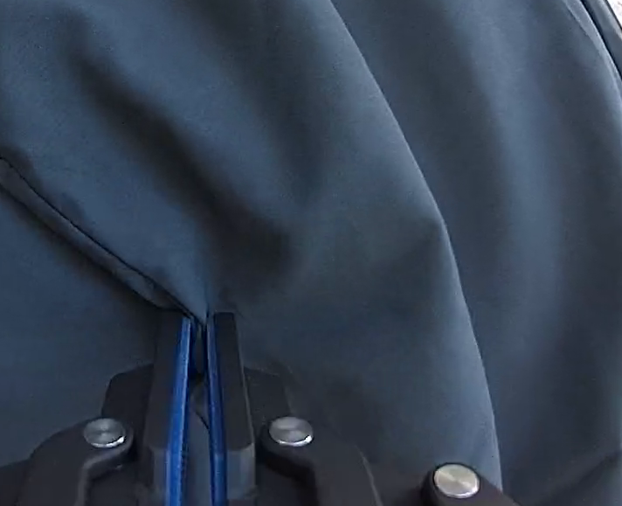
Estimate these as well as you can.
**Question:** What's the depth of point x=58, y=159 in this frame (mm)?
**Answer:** I'd say 98mm.

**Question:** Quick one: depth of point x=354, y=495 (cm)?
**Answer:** The camera is 6.9cm from point x=354, y=495.

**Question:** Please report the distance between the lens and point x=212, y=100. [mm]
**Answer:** 103mm.

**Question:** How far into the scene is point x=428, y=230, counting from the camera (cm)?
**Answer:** The depth is 11.3cm.

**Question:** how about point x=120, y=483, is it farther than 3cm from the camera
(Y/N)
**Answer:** Y

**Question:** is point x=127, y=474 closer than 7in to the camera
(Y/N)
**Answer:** Y

